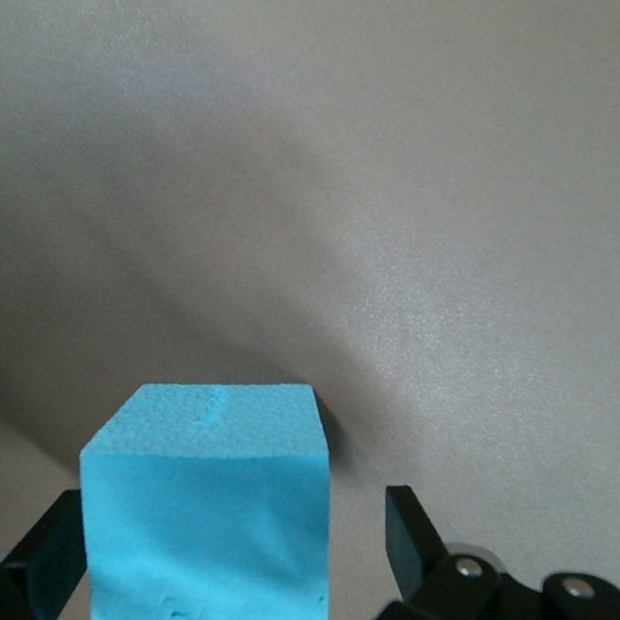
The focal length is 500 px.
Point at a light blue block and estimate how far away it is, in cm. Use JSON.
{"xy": [206, 478], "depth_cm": 11.7}
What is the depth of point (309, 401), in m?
0.155
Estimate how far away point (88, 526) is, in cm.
11.9
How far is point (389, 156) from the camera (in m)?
0.161
